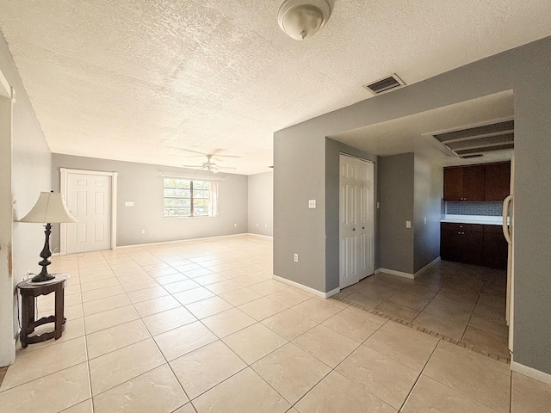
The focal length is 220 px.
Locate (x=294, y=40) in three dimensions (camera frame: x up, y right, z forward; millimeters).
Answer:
(1214, 142, 1645)

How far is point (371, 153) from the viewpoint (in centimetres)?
398

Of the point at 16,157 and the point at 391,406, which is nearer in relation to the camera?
the point at 391,406

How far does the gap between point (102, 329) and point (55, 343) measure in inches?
13.5

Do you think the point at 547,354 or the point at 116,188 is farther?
the point at 116,188

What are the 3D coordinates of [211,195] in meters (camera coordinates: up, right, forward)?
(0.39, -2.35, 8.23)

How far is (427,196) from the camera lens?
14.5 ft

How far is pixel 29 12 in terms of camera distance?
142cm

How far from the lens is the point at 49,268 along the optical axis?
13.8 ft

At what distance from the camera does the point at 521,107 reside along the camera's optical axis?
1.69 m

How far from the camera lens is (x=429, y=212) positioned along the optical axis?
4508 millimetres

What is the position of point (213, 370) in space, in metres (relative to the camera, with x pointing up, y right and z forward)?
(-1.26, -0.48, 1.72)

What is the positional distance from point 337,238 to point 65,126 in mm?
4555

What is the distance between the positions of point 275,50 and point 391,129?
167cm

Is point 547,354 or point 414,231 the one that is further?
point 414,231

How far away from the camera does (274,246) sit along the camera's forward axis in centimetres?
380

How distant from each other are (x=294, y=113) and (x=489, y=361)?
3108 millimetres

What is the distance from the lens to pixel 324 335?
2178mm

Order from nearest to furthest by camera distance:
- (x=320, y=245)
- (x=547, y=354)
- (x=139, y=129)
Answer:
(x=547, y=354)
(x=320, y=245)
(x=139, y=129)

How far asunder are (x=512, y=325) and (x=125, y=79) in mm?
4015

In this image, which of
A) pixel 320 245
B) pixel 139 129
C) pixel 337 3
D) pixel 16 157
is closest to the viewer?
pixel 337 3

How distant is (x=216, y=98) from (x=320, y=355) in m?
2.78

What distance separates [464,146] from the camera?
11.1 ft
